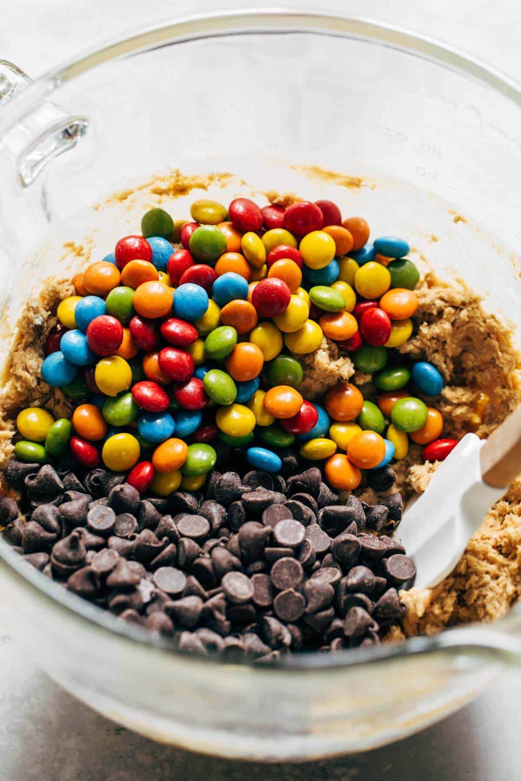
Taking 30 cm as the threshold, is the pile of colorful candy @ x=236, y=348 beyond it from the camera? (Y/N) Y
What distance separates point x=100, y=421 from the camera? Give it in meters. ~0.405 m
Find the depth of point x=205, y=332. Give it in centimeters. ~40.9 cm
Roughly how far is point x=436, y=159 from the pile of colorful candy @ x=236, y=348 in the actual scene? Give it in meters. ~0.111 m
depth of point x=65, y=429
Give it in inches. ~15.9 in
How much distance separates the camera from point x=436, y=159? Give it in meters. ~0.437 m
